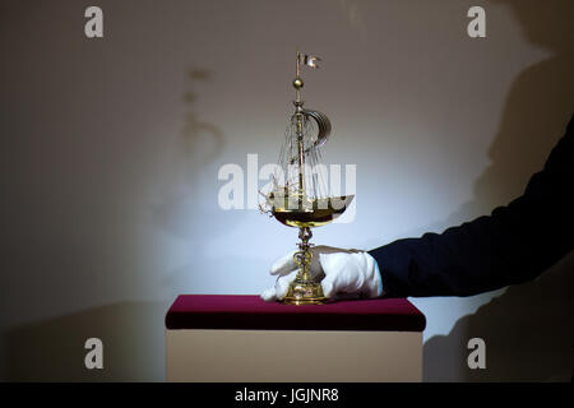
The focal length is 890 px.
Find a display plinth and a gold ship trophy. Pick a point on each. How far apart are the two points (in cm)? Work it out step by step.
Display plinth: pixel (291, 341), depth ≈ 135.7 cm
Gold ship trophy: pixel (304, 189), depth ≈ 145.6 cm
Offset in the image plane ≈ 23.3 cm
Depth offset = 145.6 − 135.7 = 9.9 cm
Distance = √(offset in the image plane² + depth offset²) = √(23.3² + 9.9²) = 25.3 cm
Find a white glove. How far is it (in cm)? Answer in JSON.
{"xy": [332, 273], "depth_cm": 143.4}
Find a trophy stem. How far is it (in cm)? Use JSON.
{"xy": [304, 276], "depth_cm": 145.8}
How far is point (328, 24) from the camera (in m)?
1.777
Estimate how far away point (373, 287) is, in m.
1.462
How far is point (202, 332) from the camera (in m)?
1.367
